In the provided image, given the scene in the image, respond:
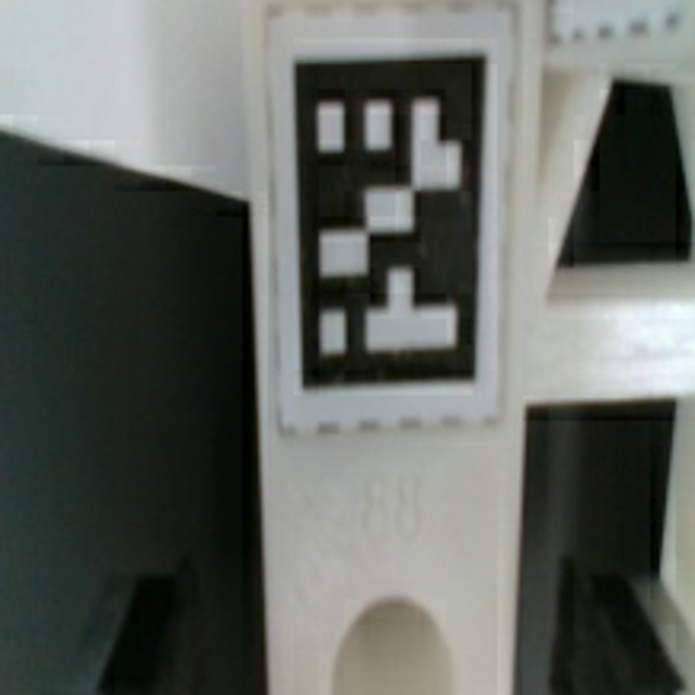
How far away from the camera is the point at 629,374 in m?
0.071

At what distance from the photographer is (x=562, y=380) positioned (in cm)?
7.0

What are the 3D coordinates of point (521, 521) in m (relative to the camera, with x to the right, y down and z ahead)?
(0.033, 0.018, 0.095)

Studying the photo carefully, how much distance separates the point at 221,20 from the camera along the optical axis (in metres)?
0.078

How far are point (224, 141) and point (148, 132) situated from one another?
0.012 m

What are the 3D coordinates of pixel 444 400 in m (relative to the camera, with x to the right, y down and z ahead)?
(0.012, 0.004, 0.060)

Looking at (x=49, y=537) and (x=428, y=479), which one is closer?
(x=428, y=479)

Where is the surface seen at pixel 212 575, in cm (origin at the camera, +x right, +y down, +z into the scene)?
(-2.5, 2.4, 9.4)

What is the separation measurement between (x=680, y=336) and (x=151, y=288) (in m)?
0.081

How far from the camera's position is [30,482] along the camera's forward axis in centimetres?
9.0

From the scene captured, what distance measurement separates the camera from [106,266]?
84 mm

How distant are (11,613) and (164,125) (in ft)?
0.194

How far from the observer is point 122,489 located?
3.57 inches

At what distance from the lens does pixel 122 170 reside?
81 millimetres

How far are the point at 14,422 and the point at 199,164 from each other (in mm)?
42

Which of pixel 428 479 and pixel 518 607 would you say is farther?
pixel 518 607

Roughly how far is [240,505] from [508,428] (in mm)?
51

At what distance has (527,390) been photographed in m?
0.069

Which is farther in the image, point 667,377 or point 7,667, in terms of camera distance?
point 7,667

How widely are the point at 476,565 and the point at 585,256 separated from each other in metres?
0.042

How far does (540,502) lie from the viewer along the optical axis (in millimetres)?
94
